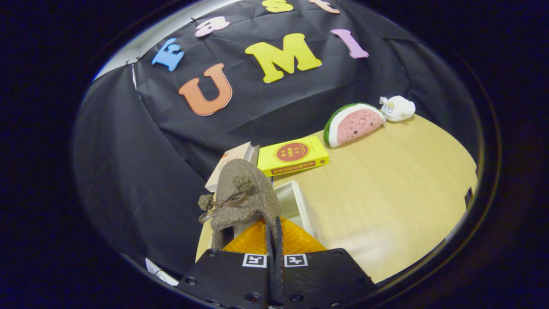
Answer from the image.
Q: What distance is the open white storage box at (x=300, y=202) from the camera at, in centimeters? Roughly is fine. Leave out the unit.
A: 22
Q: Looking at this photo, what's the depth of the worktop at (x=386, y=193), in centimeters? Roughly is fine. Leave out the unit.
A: 27
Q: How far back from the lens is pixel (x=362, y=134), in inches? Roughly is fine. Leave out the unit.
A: 20
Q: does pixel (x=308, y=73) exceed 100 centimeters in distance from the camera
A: no
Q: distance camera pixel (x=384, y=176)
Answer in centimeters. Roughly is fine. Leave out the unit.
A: 32
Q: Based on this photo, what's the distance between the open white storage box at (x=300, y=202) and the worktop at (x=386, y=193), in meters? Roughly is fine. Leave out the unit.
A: 0.26
